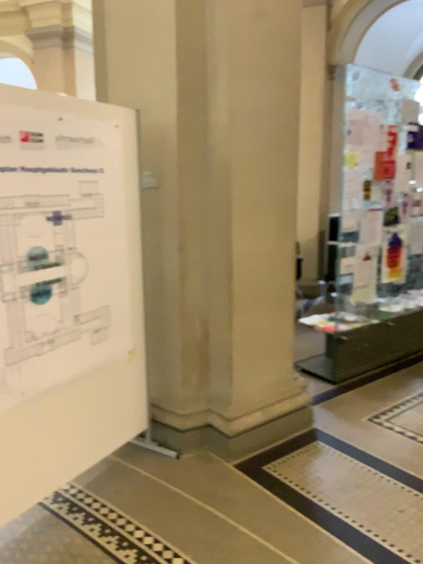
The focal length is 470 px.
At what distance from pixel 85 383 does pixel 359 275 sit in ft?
7.91

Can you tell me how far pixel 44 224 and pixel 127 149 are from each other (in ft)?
2.21

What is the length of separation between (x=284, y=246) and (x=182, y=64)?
3.80ft

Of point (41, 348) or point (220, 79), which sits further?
point (220, 79)

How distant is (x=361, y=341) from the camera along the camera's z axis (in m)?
3.92

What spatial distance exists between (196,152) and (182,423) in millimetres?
1578

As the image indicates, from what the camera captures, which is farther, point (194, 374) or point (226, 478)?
point (194, 374)

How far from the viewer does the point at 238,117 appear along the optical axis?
2512 mm

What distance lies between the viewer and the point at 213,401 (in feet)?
9.44

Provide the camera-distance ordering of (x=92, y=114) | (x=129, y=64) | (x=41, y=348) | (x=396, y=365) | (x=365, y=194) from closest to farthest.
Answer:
(x=41, y=348) → (x=92, y=114) → (x=129, y=64) → (x=365, y=194) → (x=396, y=365)

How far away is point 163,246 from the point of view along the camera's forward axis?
2.70 metres

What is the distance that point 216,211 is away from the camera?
2654 millimetres

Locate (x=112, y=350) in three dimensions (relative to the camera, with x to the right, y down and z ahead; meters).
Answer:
(-0.52, 0.37, 2.49)

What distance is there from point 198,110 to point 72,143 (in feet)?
2.58

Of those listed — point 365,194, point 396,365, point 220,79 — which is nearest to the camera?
point 220,79

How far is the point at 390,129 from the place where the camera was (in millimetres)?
3742

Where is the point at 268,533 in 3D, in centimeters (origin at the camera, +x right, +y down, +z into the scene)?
(25, 114, 213)

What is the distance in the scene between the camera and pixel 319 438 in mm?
2934

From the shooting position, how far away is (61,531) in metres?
2.18

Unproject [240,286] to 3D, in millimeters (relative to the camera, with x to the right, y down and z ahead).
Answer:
(157, 34, 2680)

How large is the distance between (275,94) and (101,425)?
6.64ft

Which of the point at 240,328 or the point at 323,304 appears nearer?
the point at 240,328

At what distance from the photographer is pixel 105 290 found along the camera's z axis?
2406 millimetres
